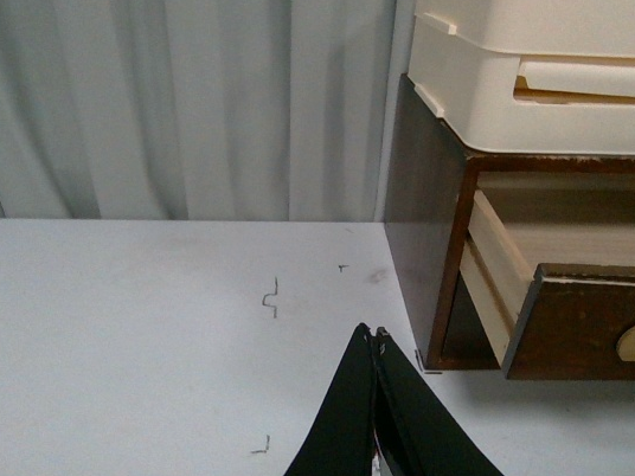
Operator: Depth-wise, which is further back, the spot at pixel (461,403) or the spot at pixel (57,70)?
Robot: The spot at pixel (57,70).
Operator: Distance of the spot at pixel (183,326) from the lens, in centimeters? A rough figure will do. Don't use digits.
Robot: Fifty centimetres.
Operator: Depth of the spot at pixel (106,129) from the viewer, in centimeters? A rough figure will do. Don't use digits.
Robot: Fifty-nine centimetres.
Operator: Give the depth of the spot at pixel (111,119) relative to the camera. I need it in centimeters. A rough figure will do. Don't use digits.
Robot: Fifty-eight centimetres.
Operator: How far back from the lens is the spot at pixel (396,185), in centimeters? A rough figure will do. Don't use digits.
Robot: Fifty-nine centimetres.
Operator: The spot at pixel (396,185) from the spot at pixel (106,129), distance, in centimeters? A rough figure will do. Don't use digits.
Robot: Thirty-seven centimetres.
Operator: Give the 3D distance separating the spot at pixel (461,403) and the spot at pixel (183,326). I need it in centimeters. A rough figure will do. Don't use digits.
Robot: Twenty-eight centimetres.
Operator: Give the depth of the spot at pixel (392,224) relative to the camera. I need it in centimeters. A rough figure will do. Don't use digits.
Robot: Sixty-one centimetres.
